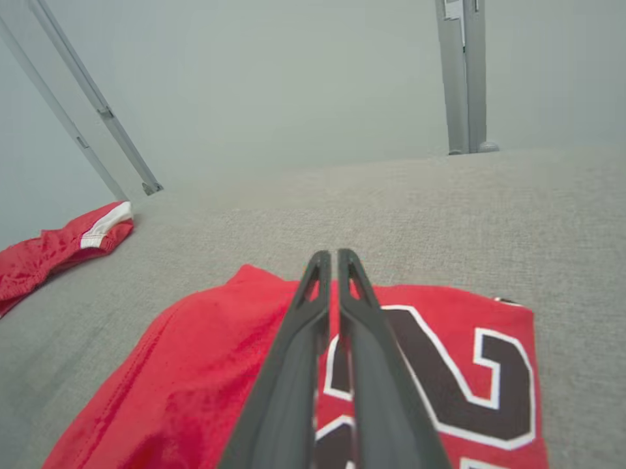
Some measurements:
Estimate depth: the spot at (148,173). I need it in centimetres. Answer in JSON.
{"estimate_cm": 113}
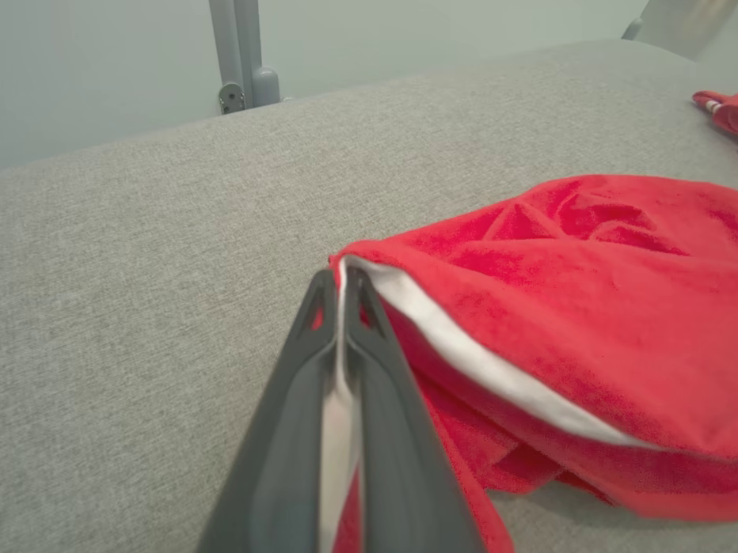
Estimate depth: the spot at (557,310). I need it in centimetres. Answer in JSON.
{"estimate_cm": 14}
